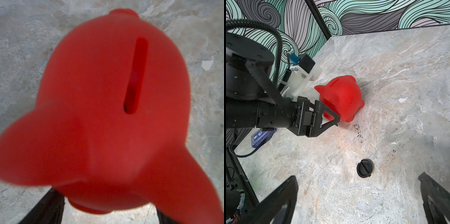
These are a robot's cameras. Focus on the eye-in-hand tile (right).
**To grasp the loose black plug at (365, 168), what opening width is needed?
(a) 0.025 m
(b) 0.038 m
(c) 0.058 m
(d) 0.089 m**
b

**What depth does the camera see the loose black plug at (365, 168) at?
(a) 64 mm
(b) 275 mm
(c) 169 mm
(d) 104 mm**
b

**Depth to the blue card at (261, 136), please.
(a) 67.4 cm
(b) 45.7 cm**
b

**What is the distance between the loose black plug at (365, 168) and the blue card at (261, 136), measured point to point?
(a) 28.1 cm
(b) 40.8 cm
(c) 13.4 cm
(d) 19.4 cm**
b

